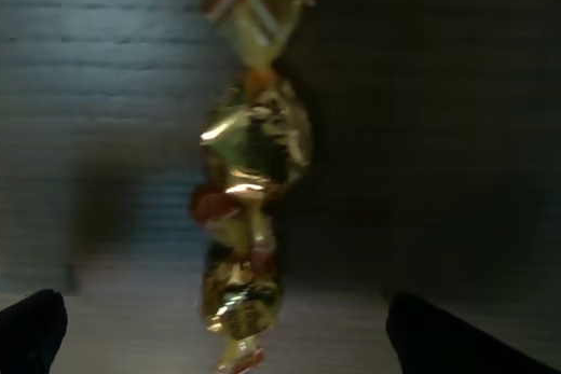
How far apart sideways are the gripper tips and the gold-wrapped candy at x=257, y=142, and in what direction? (Unit: cm)
The left/right displacement of the gold-wrapped candy at x=257, y=142 relative to the tool tip is 0.5 cm right.
Estimate the distance between the camera and the gold-wrapped candy at x=257, y=142. (Unit: cm)
In this image, the depth of the gold-wrapped candy at x=257, y=142 is roughly 6.7 cm.
you need to point at the gold-wrapped candy at x=257, y=142 - up or down in your camera picture?
Going by the hand-eye camera, the hand must shift toward the gold-wrapped candy at x=257, y=142 up.
